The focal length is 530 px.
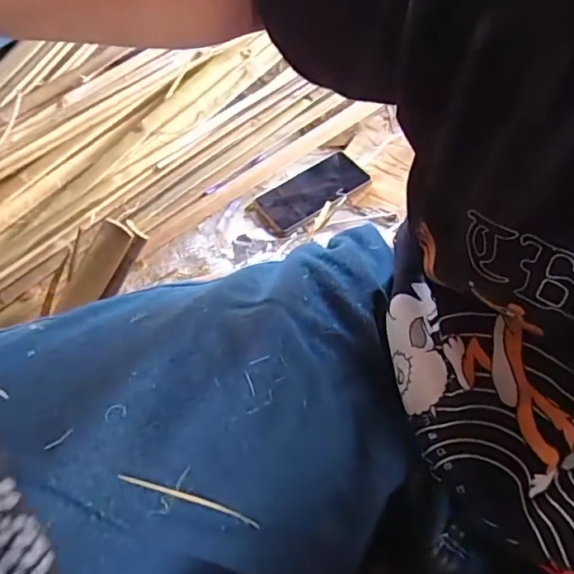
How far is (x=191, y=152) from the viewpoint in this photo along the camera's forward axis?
29.73 inches

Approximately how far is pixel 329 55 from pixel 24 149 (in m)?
0.60

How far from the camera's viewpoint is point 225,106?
80.7 centimetres

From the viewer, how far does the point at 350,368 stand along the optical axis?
356 millimetres

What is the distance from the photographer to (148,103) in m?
0.79

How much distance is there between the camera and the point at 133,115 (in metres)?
0.78

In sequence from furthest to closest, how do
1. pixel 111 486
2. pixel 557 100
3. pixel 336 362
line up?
1. pixel 336 362
2. pixel 111 486
3. pixel 557 100

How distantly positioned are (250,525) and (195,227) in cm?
45.1

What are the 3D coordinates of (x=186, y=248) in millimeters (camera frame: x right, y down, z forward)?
(-132, -52, 697)

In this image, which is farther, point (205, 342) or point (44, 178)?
point (44, 178)

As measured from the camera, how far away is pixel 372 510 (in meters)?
0.37

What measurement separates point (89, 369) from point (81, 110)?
617 millimetres

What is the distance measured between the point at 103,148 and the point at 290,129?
0.912 ft

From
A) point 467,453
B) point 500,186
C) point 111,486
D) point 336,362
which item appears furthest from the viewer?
point 336,362

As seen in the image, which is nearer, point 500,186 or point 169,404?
point 500,186

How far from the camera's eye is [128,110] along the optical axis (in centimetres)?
78.7

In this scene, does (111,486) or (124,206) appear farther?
(124,206)

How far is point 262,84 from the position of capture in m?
0.86

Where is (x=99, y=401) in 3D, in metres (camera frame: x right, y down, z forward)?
(-0.097, 0.058, 0.284)

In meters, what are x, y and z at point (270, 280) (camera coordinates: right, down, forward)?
(-0.011, -0.005, 0.381)

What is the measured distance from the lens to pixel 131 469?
0.937 feet

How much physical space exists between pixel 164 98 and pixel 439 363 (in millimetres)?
640

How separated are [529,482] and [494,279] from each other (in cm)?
10.9
